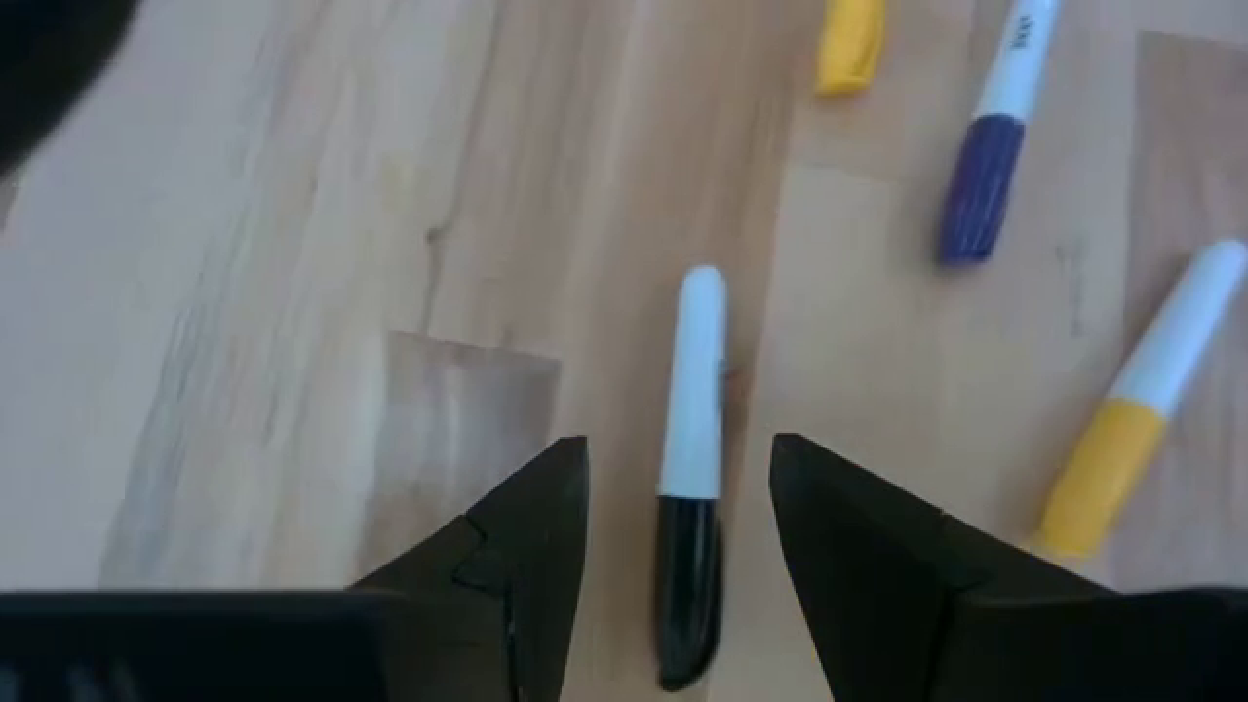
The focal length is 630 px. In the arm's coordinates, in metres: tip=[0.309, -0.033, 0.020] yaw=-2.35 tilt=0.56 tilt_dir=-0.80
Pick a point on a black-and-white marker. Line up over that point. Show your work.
Black-and-white marker: at (681, 468)
Where the gripper would land: (676, 471)
Gap right in the picture ~ 0.001 m
Gap up in the picture ~ 0.001 m
Picture right, in the arm's axes = (cos(yaw), sin(yaw)) = (cos(-2.35), sin(-2.35)) = (-0.703, -0.711)
Picture up, in the arm's axes = (-sin(yaw), cos(yaw)) = (0.711, -0.703)
Move = gap right * picture right + gap up * picture up = 0.001 * (-0.703, -0.711) + 0.001 * (0.711, -0.703) = (0.000, -0.001) m
New position = tip + move = (0.309, -0.033) + (0.000, -0.001) = (0.309, -0.034) m
Length of the move = sqrt(0.000**2 + (-0.001)**2) = 0.001 m
Already lined up (within 0.02 m)? 0.001 < 0.02, so yes
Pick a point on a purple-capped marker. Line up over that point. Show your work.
Purple-capped marker: at (991, 135)
Where the gripper would land: (676, 471)
Gap right in the picture ~ 0.074 m
Gap up in the picture ~ 0.076 m
Picture right, in the arm's axes = (cos(yaw), sin(yaw)) = (cos(-2.35), sin(-2.35)) = (-0.703, -0.711)
Picture up, in the arm's axes = (-sin(yaw), cos(yaw)) = (0.711, -0.703)
Move = gap right * picture right + gap up * picture up = 0.074 * (-0.703, -0.711) + 0.076 * (0.711, -0.703) = (0.002, -0.106) m
New position = tip + move = (0.309, -0.033) + (0.002, -0.106) = (0.311, -0.139) m
Length of the move = sqrt(0.002**2 + (-0.106)**2) = 0.106 m
Already lined up (within 0.02 m)? 0.106 >= 0.02, so no
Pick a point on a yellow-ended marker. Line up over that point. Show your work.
Yellow-ended marker: at (1143, 398)
Where the gripper would land: (676, 471)
Gap right in the picture ~ 0.104 m
Gap up in the picture ~ 0.016 m
Picture right, in the arm's axes = (cos(yaw), sin(yaw)) = (cos(-2.35), sin(-2.35)) = (-0.703, -0.711)
Picture up, in the arm's axes = (-sin(yaw), cos(yaw)) = (0.711, -0.703)
Move = gap right * picture right + gap up * picture up = 0.104 * (-0.703, -0.711) + 0.016 * (0.711, -0.703) = (-0.062, -0.085) m
New position = tip + move = (0.309, -0.033) + (-0.062, -0.085) = (0.247, -0.118) m
Length of the move = sqrt((-0.062)**2 + (-0.085)**2) = 0.105 m
Already lined up (within 0.02 m)? 0.105 >= 0.02, so no
